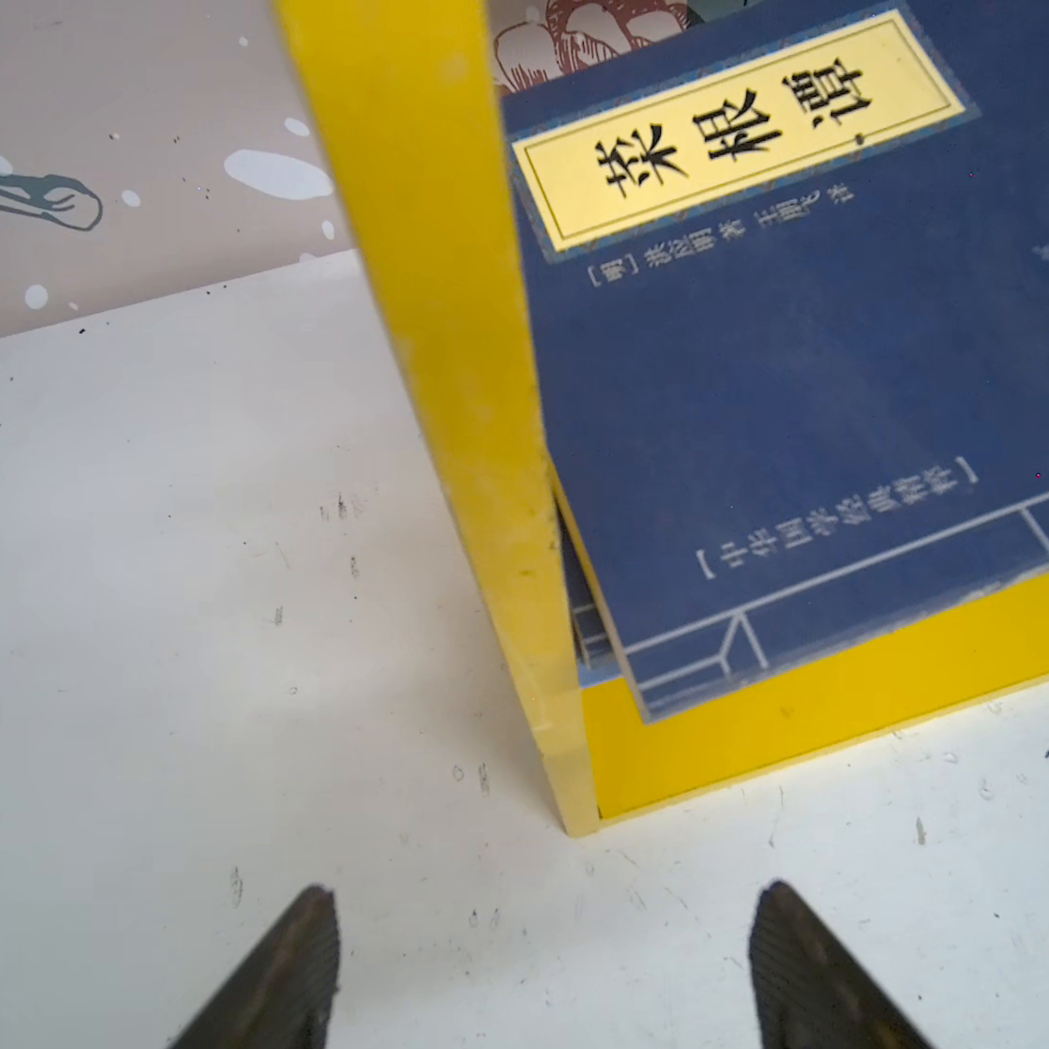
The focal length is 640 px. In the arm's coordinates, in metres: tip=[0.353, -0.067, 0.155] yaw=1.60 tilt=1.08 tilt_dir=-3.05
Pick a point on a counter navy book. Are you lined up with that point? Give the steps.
Counter navy book: pixel (973, 279)
Going straight down, the gripper lands at: (584, 978)
Error right in the picture ≈ 0.098 m
Error up in the picture ≈ 0.111 m
Picture right, in the arm's axes = (cos(yaw), sin(yaw)) = (cos(1.60), sin(1.60)) = (-0.029, 1.000)
Picture up, in the arm's axes = (-sin(yaw), cos(yaw)) = (-1.000, -0.029)
Move = error right · picture right + error up · picture up = 0.098 · (-0.029, 1.000) + 0.111 · (-1.000, -0.029) = (-0.114, 0.095) m
Target = tip + move = (0.353, -0.067) + (-0.114, 0.095) = (0.239, 0.028) m
Distance to move = √((-0.114)² + 0.095²) = 0.148 m
Lined up (within 0.02 m)? 0.148 ≥ 0.02, so no
